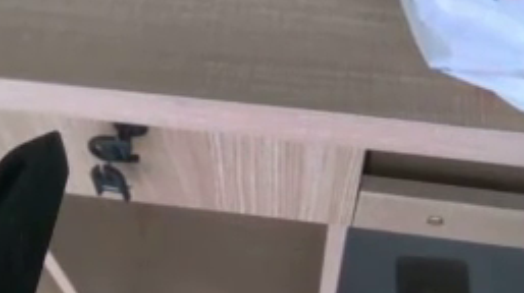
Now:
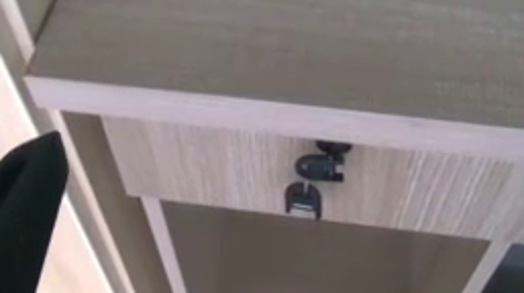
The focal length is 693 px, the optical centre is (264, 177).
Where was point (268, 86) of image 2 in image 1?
[44, 67]
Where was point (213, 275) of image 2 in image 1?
[117, 267]
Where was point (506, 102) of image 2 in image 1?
[272, 81]
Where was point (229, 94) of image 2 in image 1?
[4, 75]
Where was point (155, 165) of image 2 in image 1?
out of view
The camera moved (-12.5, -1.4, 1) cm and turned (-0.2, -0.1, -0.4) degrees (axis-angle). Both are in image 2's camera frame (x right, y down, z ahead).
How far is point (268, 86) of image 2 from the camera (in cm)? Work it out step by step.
Match in image 1: (44, 67)
Lens distortion: small
Without the rotation = (44, 67) rotated by (0.2, 0.1, 0.4) degrees = (46, 63)
Shift in x = 46 - 268 = -222 px
Pixels from centre = 46 - 264 = -218 px
Depth = (focal length * move right - pixels from centre * move ahead) / shift = (693 * (-12.5) - (-218) * 1) / (-222) = (-8662.5 - (-218)) / (-222) = -8444.5 / (-222) = 38.0 cm
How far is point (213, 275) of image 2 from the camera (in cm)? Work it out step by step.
Match in image 1: (117, 267)
Lens distortion: small
Without the rotation = (117, 267) rotated by (0.2, 0.1, 0.4) degrees = (118, 263)
Shift in x = 118 - 213 = -95 px
Pixels from centre = 118 - 264 = -146 px
Depth = (focal length * move right - pixels from centre * move ahead) / shift = (693 * (-12.5) - (-146) * 1) / (-95) = (-8662.5 - (-146)) / (-95) = -8516.5 / (-95) = 89.6 cm
